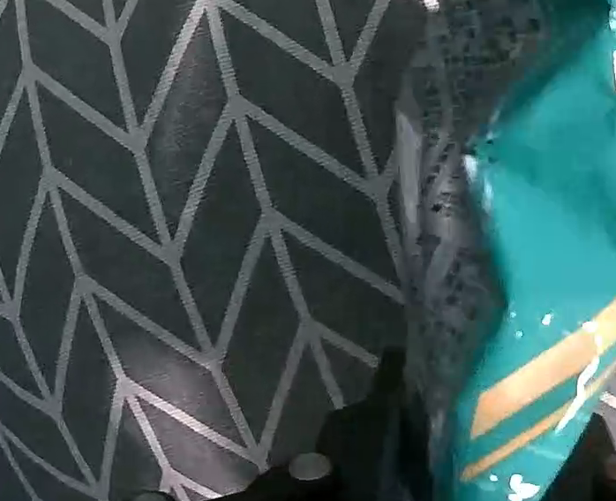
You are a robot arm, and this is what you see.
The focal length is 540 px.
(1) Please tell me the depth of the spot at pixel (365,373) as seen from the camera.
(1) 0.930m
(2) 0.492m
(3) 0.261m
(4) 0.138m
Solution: (4) 0.138m
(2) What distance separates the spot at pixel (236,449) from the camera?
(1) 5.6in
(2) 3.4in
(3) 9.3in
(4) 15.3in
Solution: (1) 5.6in
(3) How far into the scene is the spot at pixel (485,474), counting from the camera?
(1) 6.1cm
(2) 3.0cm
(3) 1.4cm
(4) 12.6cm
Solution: (1) 6.1cm
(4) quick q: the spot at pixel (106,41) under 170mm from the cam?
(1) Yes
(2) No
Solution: (1) Yes
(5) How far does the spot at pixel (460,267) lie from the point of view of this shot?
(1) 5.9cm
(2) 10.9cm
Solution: (1) 5.9cm
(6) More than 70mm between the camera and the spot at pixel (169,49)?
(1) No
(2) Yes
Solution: (2) Yes
